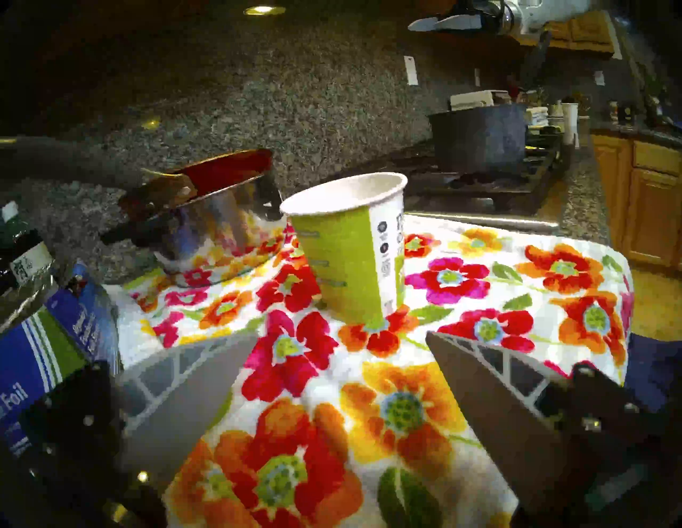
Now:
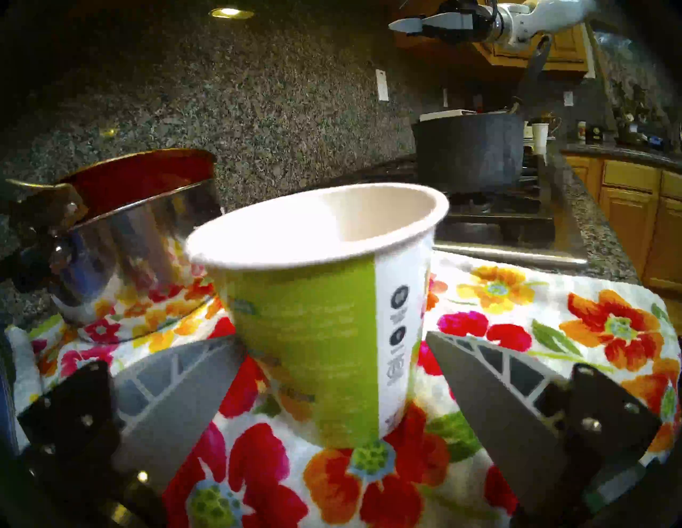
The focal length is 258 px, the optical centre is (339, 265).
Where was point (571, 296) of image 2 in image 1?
[529, 246]
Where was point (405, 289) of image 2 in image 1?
[384, 223]
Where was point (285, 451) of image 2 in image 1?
[327, 323]
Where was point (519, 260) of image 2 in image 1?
[503, 225]
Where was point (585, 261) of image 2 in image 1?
[558, 225]
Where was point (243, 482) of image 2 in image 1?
[304, 338]
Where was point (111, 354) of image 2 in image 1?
[205, 291]
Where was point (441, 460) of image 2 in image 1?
[414, 325]
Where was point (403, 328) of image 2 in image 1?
[386, 244]
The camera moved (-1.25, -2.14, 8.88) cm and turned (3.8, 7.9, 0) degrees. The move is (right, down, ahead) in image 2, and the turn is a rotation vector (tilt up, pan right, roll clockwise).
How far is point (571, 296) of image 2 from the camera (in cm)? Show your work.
Match in image 1: (529, 246)
Lens distortion: too large to triangulate
Estimated depth ~ 15.2 cm
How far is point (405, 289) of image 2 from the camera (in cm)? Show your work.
Match in image 1: (384, 223)
Lens distortion: small
Without the rotation = (384, 223) rotated by (-3.8, -7.9, 0) degrees = (348, 241)
Disparity in x = 348 - 405 = -57 px
Pixels from centre = 348 - 339 = 9 px
Depth = (focal length * move right - pixels from centre * move ahead) / disparity = (258 * (-1.25) - 9 * 8.88) / (-57) = (-322.5 - 79.92) / (-57) = -402.42 / (-57) = 7.1 cm
